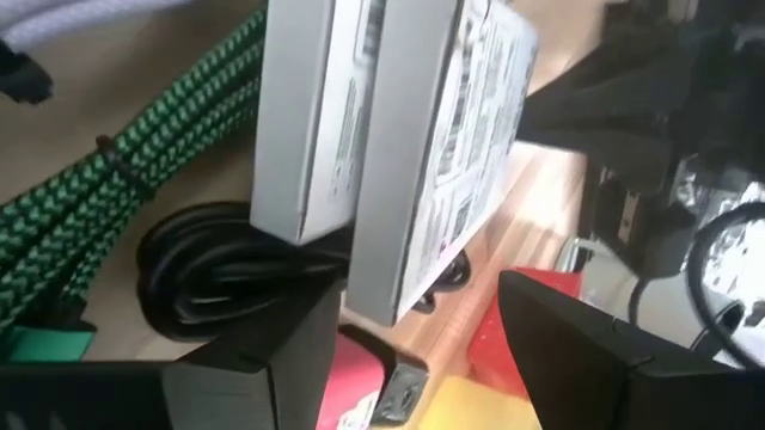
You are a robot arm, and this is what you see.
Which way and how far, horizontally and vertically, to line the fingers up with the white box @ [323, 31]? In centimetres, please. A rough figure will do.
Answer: Centering the claw on the white box @ [323, 31] means moving it 2 cm left and 6 cm up.
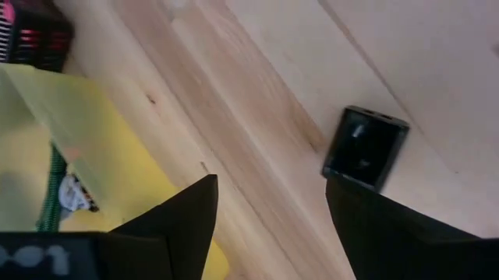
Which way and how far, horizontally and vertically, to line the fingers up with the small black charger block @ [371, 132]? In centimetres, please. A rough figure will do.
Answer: Centering the claw on the small black charger block @ [371, 132] means moving it 5 cm right and 2 cm up.
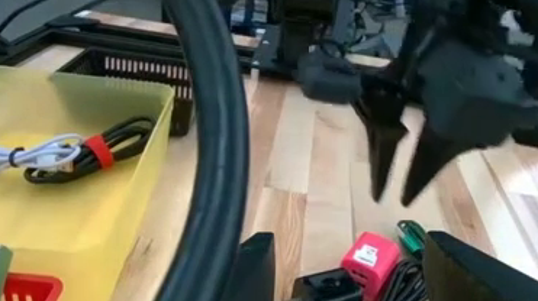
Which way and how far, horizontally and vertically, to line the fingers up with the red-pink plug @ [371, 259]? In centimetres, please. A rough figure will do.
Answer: Centering the claw on the red-pink plug @ [371, 259] means moving it 3 cm right and 12 cm down.
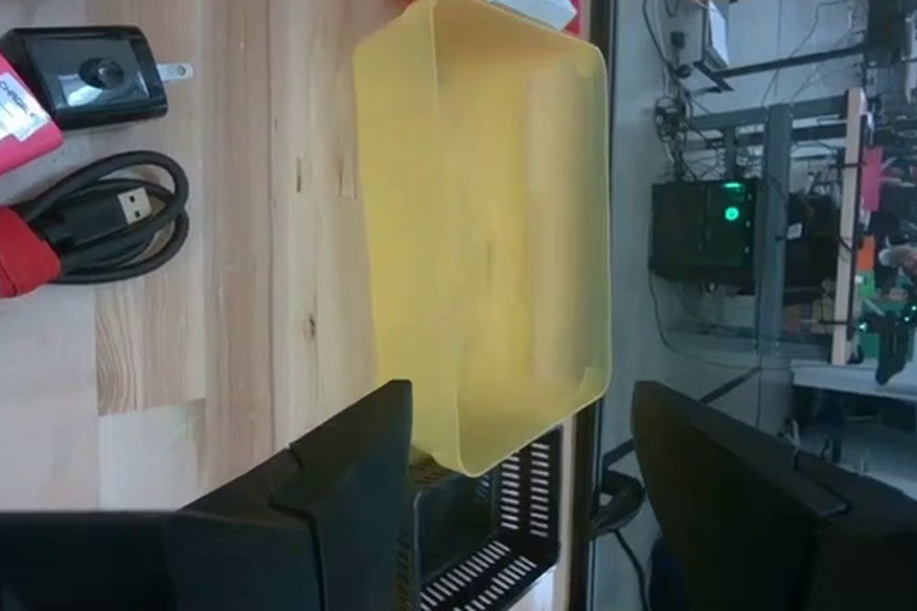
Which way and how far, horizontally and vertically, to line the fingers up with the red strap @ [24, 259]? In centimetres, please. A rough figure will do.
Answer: Centering the claw on the red strap @ [24, 259] means moving it 16 cm left and 1 cm up.
